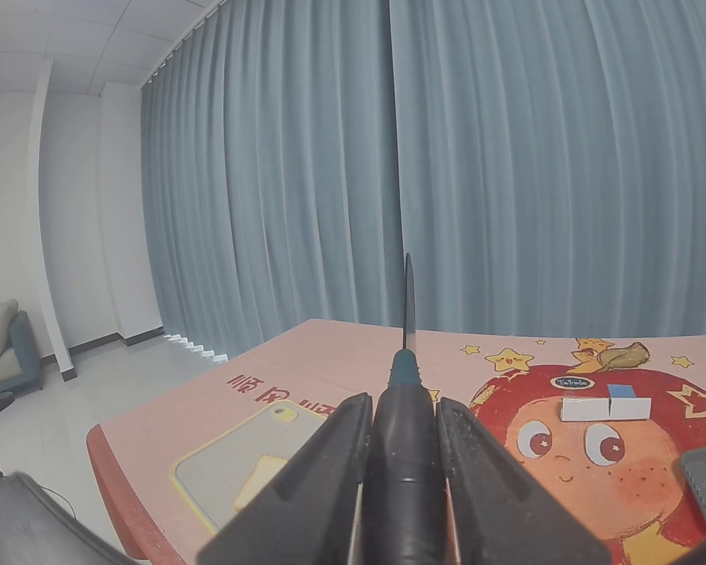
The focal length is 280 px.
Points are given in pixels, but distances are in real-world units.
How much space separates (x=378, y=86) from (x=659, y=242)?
124.3 cm

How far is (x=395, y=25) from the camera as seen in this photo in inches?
34.11

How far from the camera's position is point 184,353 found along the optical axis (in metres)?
2.466

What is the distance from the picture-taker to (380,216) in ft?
3.682

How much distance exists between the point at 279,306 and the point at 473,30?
66.89 inches

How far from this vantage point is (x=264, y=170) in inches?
58.75

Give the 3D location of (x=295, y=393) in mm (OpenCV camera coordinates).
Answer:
(-95, 178, 444)

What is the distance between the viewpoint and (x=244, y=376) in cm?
51.1

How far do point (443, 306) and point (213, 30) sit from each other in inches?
99.70

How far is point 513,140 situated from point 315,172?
0.886 m

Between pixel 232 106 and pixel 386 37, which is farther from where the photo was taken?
pixel 232 106

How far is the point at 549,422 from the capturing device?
0.891ft

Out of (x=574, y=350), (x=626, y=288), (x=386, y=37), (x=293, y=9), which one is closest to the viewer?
(x=574, y=350)

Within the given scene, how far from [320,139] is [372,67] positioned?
15.98 inches

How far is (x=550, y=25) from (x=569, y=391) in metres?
1.186

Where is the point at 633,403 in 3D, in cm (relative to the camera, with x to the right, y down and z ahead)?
(32.5, 15.9, 21.8)

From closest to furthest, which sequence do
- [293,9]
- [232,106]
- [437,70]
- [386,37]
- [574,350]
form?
[574,350]
[437,70]
[386,37]
[293,9]
[232,106]

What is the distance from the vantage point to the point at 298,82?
1.236m

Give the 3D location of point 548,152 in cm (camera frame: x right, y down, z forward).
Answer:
(66.2, -44.7, 74.8)

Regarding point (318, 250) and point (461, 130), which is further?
point (318, 250)

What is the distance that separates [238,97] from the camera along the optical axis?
4.921 ft

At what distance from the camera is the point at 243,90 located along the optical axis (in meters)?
1.473

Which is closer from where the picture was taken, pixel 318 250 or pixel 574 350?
pixel 574 350
